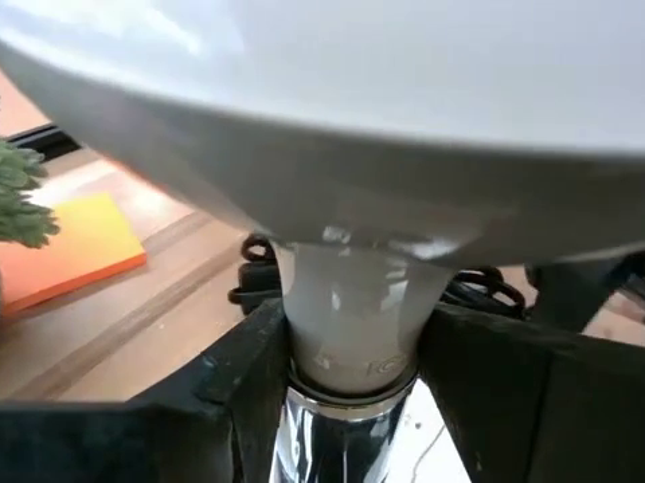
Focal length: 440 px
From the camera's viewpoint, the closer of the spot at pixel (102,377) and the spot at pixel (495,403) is the spot at pixel (495,403).
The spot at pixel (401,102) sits 4.3cm from the camera.
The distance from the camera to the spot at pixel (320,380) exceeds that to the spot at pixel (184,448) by 5.6cm.
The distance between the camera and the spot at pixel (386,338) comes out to 8.5cm.
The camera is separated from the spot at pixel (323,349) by 8.7cm.
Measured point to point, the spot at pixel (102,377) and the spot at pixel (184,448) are 17.0cm apart.
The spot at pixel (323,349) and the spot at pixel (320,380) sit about 1.1cm from each other.
